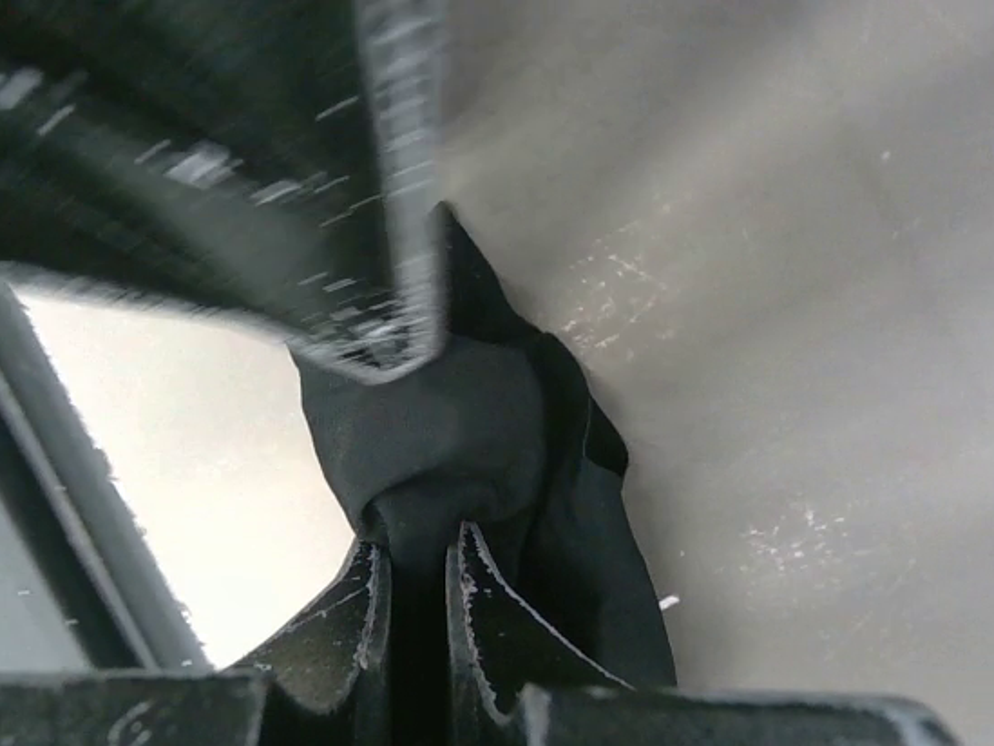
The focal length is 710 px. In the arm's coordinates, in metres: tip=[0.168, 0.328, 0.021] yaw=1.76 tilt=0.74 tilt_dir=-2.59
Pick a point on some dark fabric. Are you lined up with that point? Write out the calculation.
Dark fabric: at (491, 435)
Going straight down, the gripper lands at: (444, 520)
Gap right in the picture ≈ 0.015 m
Gap up in the picture ≈ 0.024 m
Picture right, in the arm's axes = (cos(yaw), sin(yaw)) = (cos(1.76), sin(1.76)) = (-0.188, 0.982)
Picture up, in the arm's axes = (-sin(yaw), cos(yaw)) = (-0.982, -0.188)
Move = gap right × picture right + gap up × picture up = 0.015 × (-0.188, 0.982) + 0.024 × (-0.982, -0.188) = (-0.026, 0.010) m
New position = tip + move = (0.168, 0.328) + (-0.026, 0.010) = (0.142, 0.338) m
Distance to move = √((-0.026)² + 0.010²) = 0.028 m
Lined up (within 0.02 m)? 0.028 ≥ 0.02, so no
